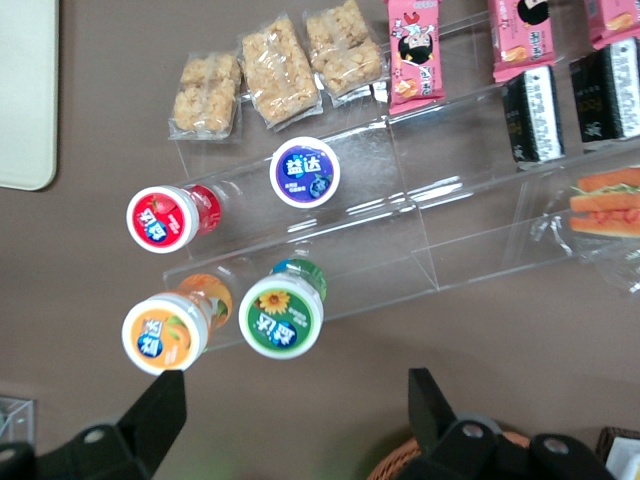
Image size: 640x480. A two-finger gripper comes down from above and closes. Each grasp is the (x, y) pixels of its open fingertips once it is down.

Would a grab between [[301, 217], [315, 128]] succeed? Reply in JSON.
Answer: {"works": true}

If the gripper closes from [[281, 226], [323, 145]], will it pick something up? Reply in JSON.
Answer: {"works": false, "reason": "blocked"}

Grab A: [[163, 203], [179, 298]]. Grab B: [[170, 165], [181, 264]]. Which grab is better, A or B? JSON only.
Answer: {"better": "B", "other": "finger_hits_object"}

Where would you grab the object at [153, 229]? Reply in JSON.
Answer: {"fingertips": [[165, 174], [185, 257]]}

